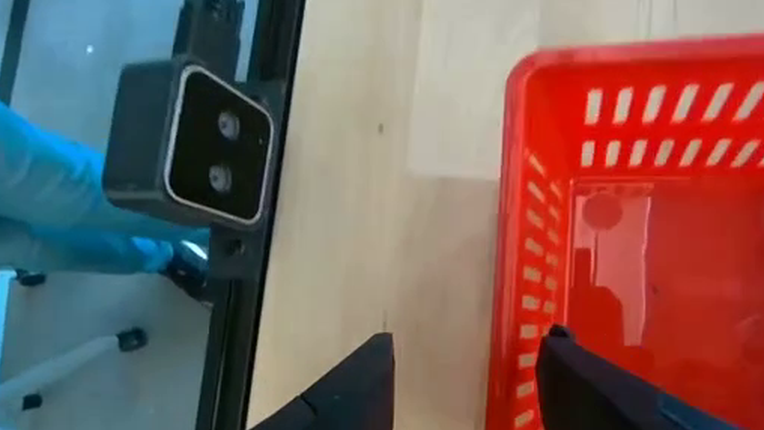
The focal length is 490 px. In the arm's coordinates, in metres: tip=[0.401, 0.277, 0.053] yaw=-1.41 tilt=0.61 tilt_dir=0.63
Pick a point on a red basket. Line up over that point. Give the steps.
Red basket: pixel (695, 242)
Spot straight below the gripper: (505, 352)
Error right in the image: about 0.059 m
Error up in the image: about 0.033 m
Image right, in the arm's axes = (cos(yaw), sin(yaw)) = (cos(-1.41), sin(-1.41)) = (0.160, -0.987)
Image up, in the arm's axes = (-sin(yaw), cos(yaw)) = (0.987, 0.160)
Move = error right * image right + error up * image up = 0.059 * (0.160, -0.987) + 0.033 * (0.987, 0.160) = (0.042, -0.053) m
Target = tip + move = (0.401, 0.277) + (0.042, -0.053) = (0.443, 0.224) m
Distance to move = sqrt(0.042^2 + (-0.053)^2) = 0.068 m
Already lined up (within 0.02 m)? 0.068 >= 0.02, so no
